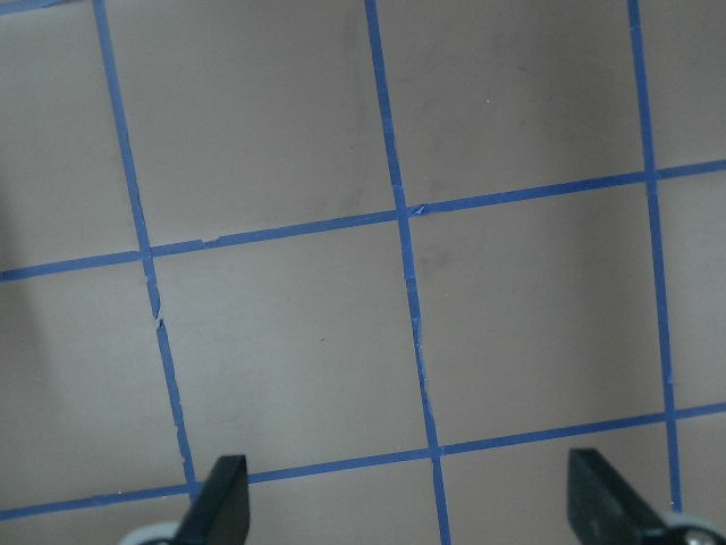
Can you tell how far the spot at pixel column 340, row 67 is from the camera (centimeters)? about 47.7 cm
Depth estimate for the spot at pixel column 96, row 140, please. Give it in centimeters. about 48.1 cm
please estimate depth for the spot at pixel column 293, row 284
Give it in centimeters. about 50.0 cm
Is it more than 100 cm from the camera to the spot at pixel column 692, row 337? no
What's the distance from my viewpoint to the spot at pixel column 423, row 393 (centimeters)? about 51.5 cm
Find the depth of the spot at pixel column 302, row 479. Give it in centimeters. about 52.4 cm
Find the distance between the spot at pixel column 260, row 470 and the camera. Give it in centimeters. about 52.2 cm
